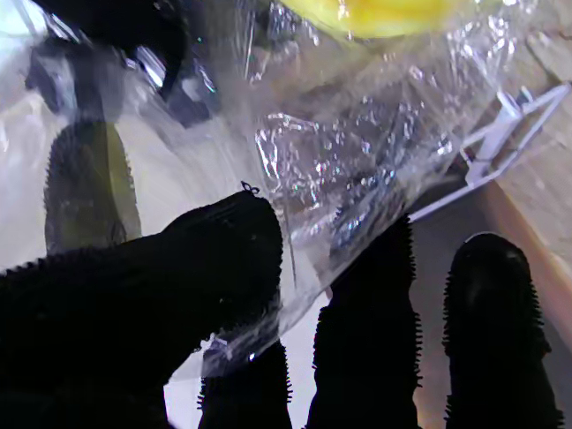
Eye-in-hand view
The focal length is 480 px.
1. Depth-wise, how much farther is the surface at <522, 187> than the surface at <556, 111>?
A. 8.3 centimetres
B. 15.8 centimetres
B.
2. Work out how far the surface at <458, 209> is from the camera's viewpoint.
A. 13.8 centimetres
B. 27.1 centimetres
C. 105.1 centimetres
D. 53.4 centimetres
D.
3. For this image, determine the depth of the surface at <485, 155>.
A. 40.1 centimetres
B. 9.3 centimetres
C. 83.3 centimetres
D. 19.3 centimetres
A.
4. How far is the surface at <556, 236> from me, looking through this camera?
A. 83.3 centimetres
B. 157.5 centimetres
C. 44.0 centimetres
C.
